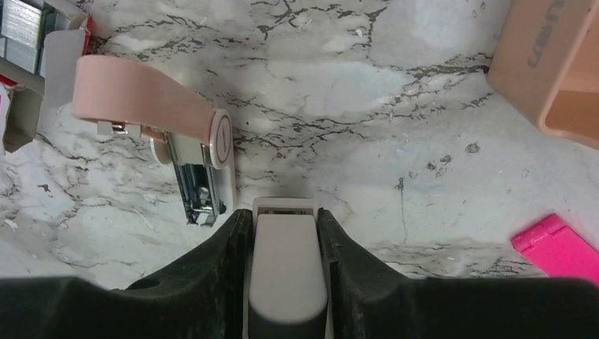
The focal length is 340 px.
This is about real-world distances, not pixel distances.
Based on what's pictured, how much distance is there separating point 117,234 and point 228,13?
0.15m

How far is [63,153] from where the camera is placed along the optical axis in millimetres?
176

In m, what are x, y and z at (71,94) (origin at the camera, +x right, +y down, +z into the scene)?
(-0.093, -0.030, 0.138)

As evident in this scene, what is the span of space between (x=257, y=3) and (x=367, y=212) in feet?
0.36

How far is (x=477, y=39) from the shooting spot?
0.13 metres

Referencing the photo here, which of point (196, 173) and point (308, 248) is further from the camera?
point (196, 173)

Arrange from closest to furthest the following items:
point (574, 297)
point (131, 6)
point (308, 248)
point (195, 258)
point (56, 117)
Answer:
point (574, 297) < point (195, 258) < point (308, 248) < point (131, 6) < point (56, 117)

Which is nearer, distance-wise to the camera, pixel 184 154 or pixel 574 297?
pixel 574 297

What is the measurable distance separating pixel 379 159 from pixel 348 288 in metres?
0.10

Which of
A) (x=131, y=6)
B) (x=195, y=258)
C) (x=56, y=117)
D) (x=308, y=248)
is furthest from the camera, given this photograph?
(x=56, y=117)

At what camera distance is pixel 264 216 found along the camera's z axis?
129 mm

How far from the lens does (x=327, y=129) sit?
15.5cm

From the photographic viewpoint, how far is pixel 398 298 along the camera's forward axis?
0.118 feet

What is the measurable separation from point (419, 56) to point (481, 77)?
2.7 centimetres

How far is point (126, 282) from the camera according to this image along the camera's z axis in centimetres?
22.9

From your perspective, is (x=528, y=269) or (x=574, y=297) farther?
(x=528, y=269)

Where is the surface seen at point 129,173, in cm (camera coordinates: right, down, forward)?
(-9.0, 0.2, 17.9)

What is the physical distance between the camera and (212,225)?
179mm

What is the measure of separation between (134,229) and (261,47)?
0.439ft

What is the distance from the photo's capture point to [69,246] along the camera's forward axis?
0.21m

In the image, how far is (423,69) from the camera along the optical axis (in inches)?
5.39

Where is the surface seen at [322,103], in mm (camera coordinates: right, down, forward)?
(10, -28, 148)

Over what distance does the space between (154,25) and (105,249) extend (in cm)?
14.7
